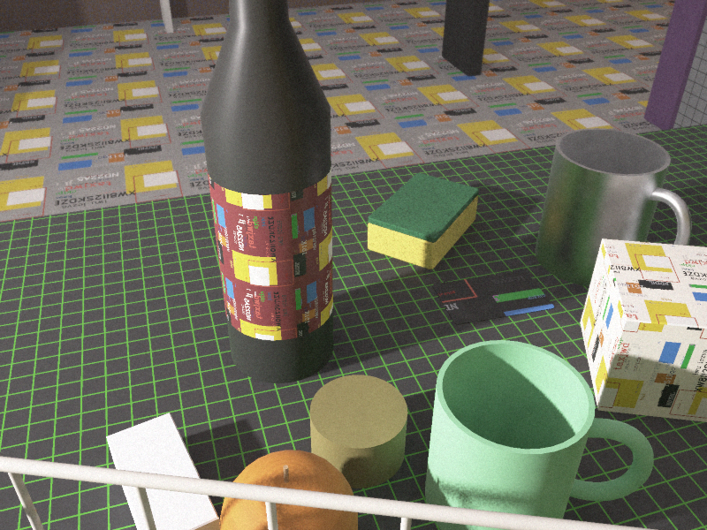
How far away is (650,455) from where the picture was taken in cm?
34.6

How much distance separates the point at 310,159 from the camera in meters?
0.38

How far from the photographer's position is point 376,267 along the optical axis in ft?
1.93

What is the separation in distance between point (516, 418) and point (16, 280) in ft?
1.39

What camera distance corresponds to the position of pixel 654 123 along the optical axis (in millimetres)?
2447

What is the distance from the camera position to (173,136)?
234.0 cm

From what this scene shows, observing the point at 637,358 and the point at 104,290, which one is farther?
the point at 104,290

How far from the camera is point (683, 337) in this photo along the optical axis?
1.338ft

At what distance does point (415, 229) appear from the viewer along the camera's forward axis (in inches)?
22.58

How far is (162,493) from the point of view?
1.202 feet

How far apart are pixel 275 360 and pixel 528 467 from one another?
0.20 metres

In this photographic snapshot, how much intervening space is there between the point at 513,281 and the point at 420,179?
0.466ft

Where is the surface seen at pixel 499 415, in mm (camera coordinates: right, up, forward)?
(89, -92, 410)

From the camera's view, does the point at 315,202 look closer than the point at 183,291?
Yes

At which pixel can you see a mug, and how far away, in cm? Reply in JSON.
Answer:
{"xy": [602, 199], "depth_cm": 52.0}

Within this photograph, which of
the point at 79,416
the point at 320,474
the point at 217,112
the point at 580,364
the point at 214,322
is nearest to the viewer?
the point at 320,474

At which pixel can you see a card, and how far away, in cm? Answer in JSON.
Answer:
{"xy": [491, 297], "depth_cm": 55.2}

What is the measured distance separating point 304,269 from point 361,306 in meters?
0.13

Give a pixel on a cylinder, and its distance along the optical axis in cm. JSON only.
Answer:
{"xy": [360, 428], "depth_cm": 39.1}

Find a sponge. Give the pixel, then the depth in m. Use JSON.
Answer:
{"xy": [422, 220], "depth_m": 0.586}

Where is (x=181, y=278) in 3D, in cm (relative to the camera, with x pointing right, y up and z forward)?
(-14.6, -1.2, 57.1)
